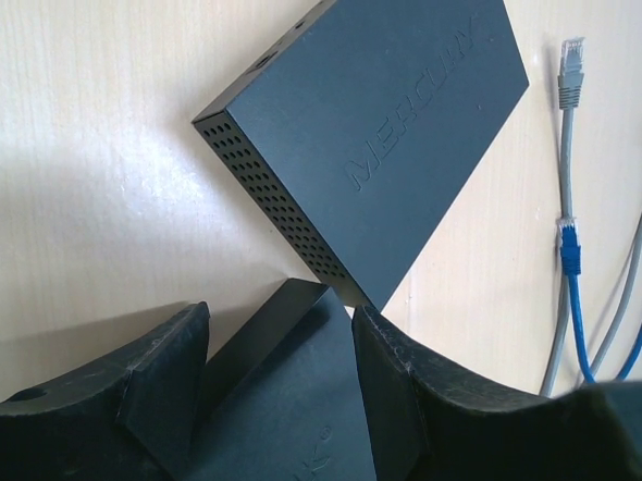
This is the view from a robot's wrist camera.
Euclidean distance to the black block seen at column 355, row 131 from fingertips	2.8 in
